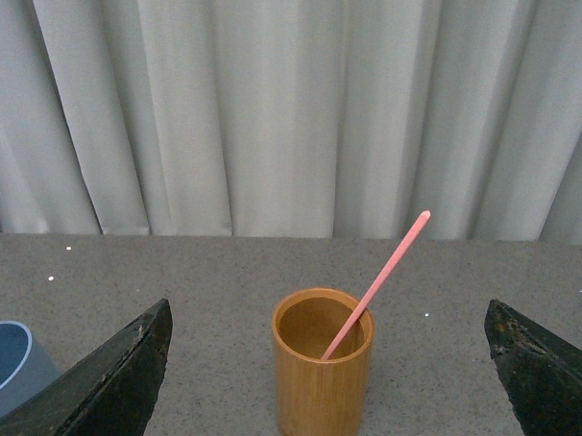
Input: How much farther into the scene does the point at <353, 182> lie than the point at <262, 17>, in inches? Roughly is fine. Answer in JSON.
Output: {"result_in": 6}
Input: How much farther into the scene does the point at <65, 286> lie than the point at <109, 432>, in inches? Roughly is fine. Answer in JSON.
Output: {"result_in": 18}
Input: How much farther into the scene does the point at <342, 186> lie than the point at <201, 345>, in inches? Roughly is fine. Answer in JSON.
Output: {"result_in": 8}
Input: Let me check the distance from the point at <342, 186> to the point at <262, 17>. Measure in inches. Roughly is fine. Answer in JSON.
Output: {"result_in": 11}
